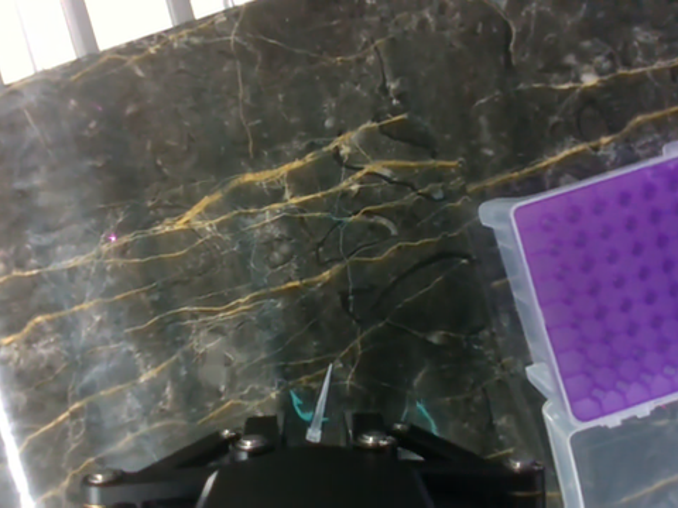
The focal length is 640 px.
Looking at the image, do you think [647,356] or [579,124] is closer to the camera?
[647,356]

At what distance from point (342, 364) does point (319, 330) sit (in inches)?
0.68

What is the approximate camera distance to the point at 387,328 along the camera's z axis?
0.266 meters

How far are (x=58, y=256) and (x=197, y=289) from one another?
5.7 cm

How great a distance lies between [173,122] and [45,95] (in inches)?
1.98

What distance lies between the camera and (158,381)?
0.863 ft

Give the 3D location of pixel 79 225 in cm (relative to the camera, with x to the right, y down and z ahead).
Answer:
(-10.4, -1.2, 25.5)

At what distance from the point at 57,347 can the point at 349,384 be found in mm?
121

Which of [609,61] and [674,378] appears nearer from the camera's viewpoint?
[674,378]

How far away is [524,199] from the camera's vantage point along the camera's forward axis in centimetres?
22.0

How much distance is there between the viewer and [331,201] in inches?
10.22

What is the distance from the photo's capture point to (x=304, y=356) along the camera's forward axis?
265 millimetres

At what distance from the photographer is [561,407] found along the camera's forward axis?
23.0 centimetres

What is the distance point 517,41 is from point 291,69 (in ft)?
0.299

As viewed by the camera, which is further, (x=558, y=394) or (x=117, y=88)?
(x=117, y=88)

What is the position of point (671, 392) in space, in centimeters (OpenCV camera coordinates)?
(11.7, 4.9, 22.9)

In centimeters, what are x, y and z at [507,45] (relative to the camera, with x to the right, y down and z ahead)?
(6.8, -8.4, 25.7)

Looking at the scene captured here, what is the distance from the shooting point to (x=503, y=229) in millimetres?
242

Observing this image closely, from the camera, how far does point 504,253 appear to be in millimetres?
260

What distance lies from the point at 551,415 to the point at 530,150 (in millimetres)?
105

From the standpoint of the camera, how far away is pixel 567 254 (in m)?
0.221
